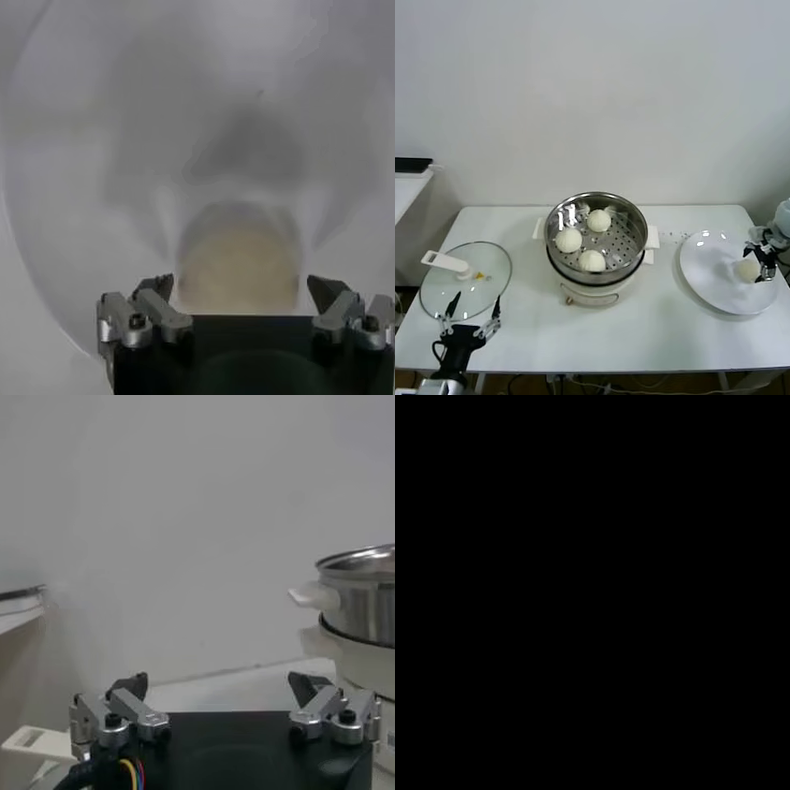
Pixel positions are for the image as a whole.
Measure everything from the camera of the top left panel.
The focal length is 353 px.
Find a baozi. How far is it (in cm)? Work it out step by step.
Location: (236, 261)
Endpoints: (178, 257), (303, 257)
Size in the image = 303 - 178 = 125 px
Real size ≈ 9.0 cm
Depth = focal length · real size / size in the image = 353 · 9.0 / 125 = 25.4 cm
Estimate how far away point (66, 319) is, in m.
0.24
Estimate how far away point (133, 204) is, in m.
0.24
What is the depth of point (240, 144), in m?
0.24
